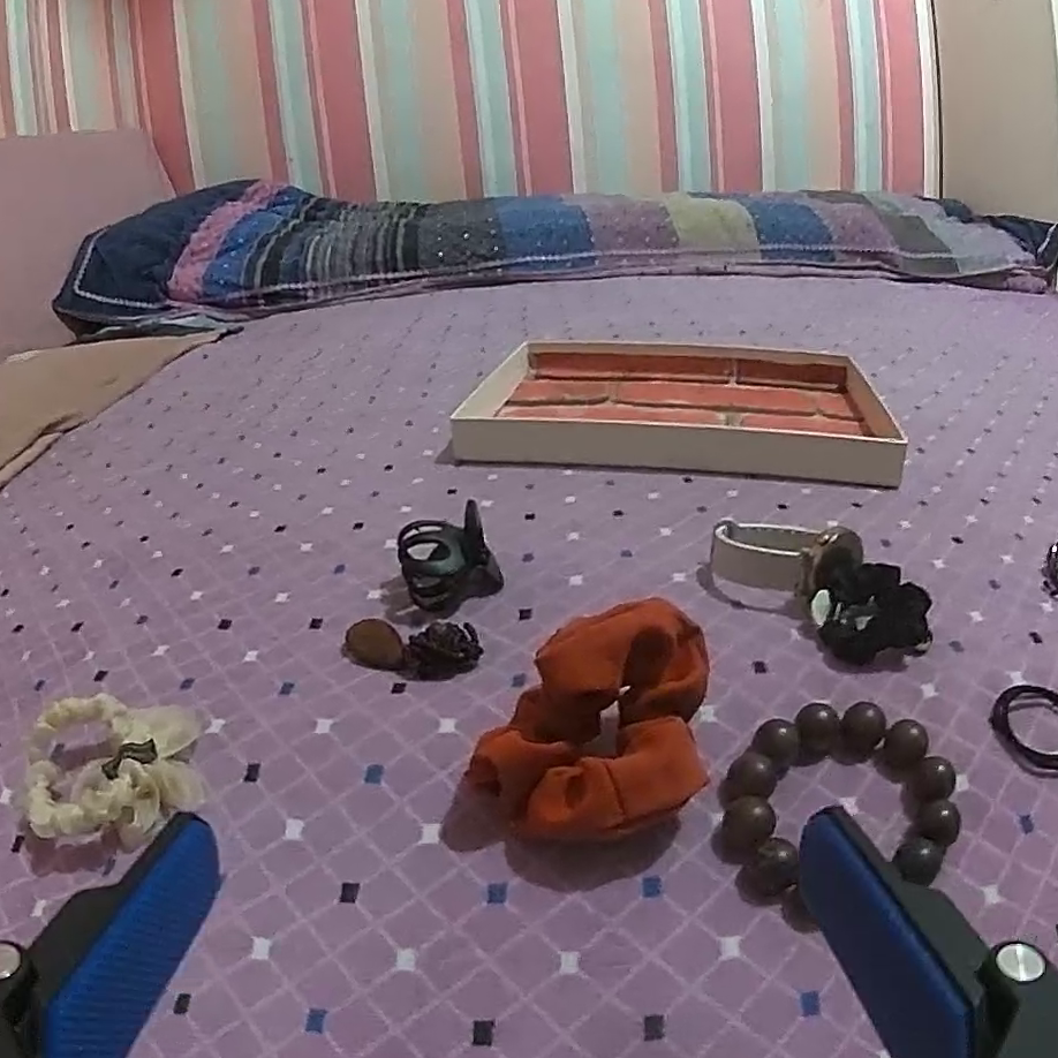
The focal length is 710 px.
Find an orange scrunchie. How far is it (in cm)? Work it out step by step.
Pixel: (640, 656)
Opposite edges: (512, 826), (702, 636)
Size in the image = √((702 - 512)² + (826 - 636)²) = 269 px
Actual size ≈ 9.8 cm
Distance = focal length × actual size / size in the image = 710 × 9.8 / 269 = 25.9 cm
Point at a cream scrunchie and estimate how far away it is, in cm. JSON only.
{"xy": [128, 792], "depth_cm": 24.5}
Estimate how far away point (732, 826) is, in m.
0.233
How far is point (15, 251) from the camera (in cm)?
105.7
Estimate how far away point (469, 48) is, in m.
1.461
